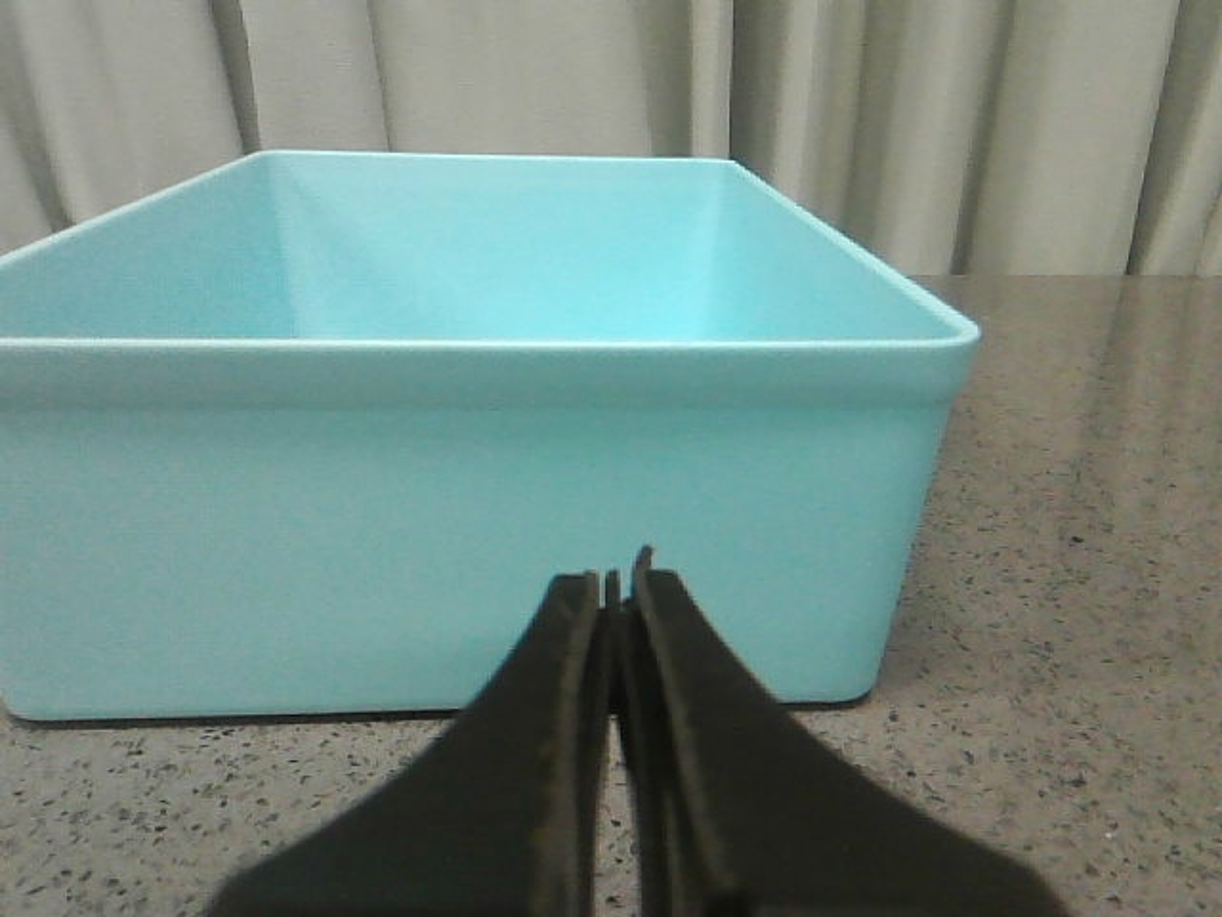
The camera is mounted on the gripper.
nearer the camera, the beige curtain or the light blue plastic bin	the light blue plastic bin
